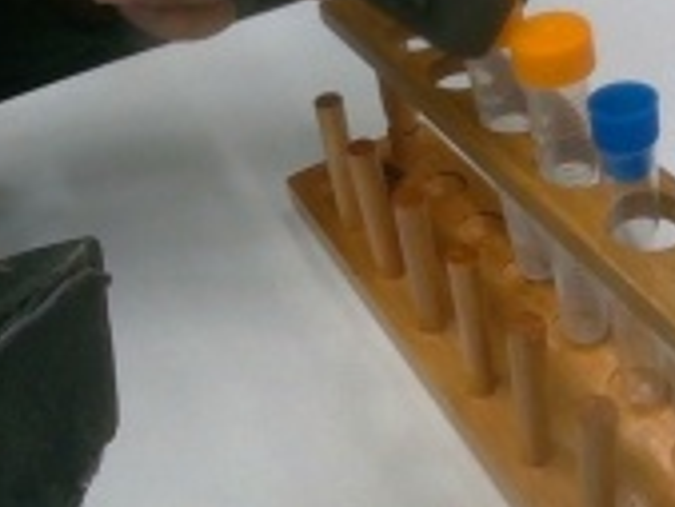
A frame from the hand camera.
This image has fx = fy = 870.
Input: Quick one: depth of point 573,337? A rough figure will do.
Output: roughly 11 in
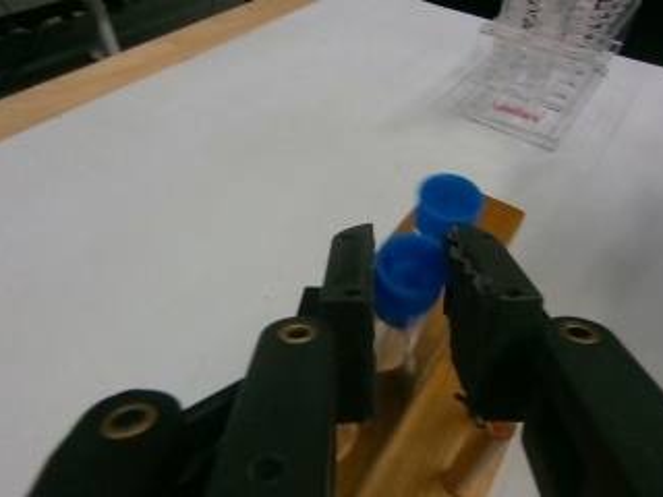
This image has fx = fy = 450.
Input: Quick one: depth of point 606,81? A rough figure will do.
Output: roughly 16 in
